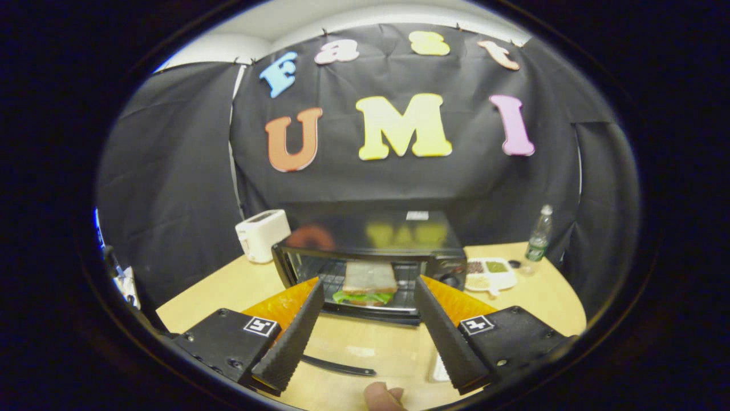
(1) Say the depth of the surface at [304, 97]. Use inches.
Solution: 25.8 inches, roughly.
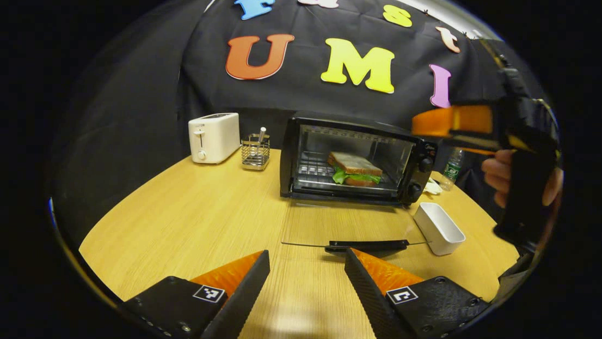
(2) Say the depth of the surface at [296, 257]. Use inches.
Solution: 8.8 inches, roughly.
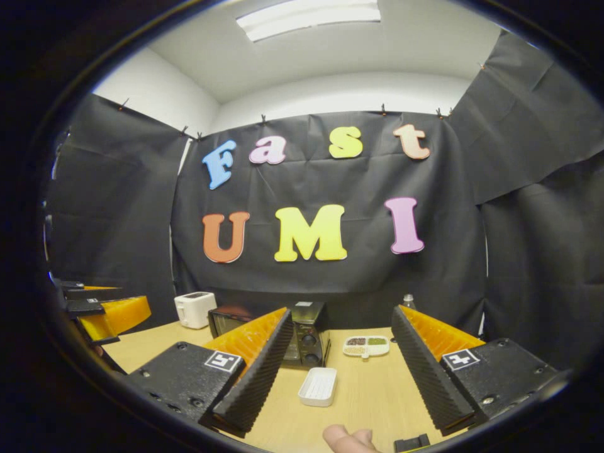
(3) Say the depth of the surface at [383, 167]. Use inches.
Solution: 38.3 inches, roughly.
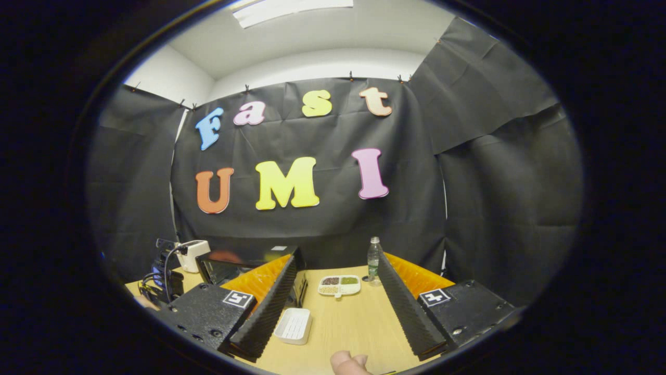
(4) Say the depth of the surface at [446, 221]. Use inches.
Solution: 32.5 inches, roughly.
